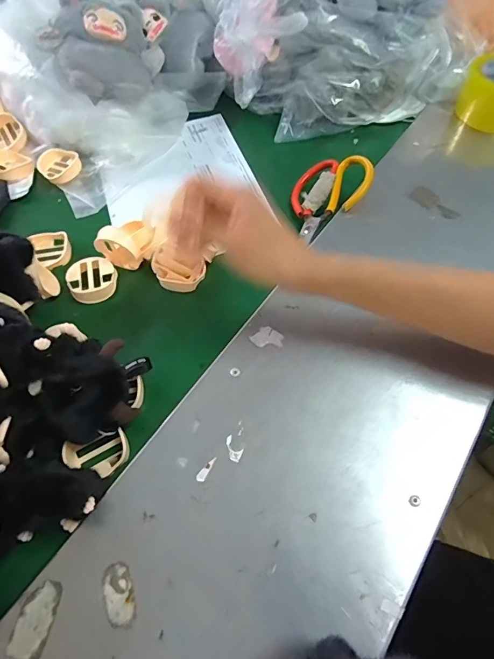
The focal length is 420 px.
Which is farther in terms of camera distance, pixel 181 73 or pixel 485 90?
pixel 181 73

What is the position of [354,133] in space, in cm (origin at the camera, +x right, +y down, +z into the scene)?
(16.4, -29.9, 63.5)

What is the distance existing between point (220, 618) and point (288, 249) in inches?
11.60

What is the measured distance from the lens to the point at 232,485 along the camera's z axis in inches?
13.93

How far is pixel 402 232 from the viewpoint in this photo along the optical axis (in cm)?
49.4

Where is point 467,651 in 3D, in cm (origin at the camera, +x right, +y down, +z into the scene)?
(20.1, 29.3, 37.9)

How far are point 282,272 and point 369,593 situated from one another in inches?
10.25

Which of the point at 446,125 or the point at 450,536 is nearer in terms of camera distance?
the point at 446,125

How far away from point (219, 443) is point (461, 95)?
603 mm

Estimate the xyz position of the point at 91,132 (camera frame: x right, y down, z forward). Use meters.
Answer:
(-0.217, -0.275, 0.582)

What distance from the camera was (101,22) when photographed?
59.4cm

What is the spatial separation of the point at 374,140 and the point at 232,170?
0.757 feet

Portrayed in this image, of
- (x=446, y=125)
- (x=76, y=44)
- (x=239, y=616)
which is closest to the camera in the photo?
(x=239, y=616)

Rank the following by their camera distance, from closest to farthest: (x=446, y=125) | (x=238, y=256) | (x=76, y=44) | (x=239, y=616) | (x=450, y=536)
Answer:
(x=239, y=616), (x=238, y=256), (x=76, y=44), (x=446, y=125), (x=450, y=536)

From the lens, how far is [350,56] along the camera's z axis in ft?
2.00

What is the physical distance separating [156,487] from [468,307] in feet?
1.00

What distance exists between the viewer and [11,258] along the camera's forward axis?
0.43 m

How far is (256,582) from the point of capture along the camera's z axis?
1.048ft

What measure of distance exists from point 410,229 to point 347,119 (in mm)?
256

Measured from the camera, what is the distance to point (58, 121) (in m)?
0.58

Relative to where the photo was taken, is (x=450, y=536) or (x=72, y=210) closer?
(x=72, y=210)

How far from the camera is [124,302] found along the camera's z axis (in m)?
0.50

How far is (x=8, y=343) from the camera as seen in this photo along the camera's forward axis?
0.37 m
